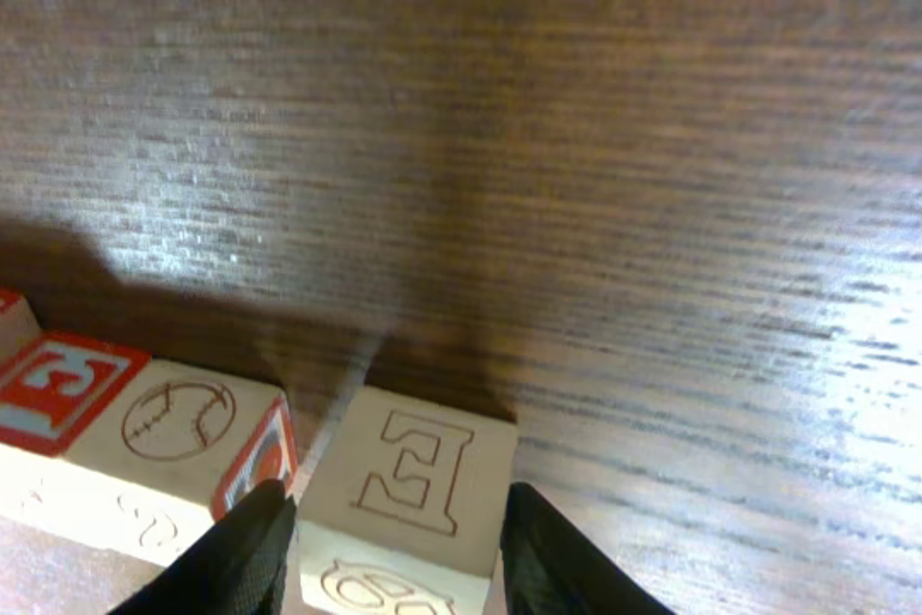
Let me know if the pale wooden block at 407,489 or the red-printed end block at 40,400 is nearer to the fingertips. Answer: The pale wooden block
